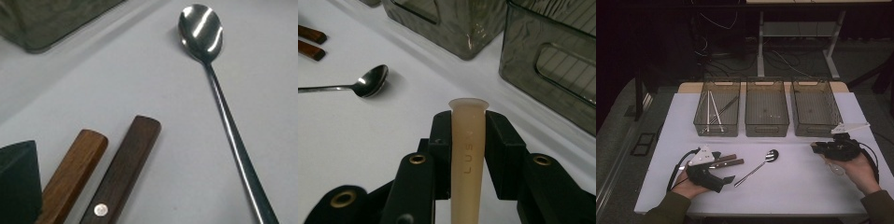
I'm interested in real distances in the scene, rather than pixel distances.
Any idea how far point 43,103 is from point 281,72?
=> Looks like 6.7in.
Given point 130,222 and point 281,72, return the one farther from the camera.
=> Point 281,72 sits farther back.
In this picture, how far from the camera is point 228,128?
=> 7.0in, roughly.
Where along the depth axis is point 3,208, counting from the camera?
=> The camera is 2.6in from point 3,208.
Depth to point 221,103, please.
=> About 7.6in from the camera.
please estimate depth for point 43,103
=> Roughly 7.2in from the viewpoint.
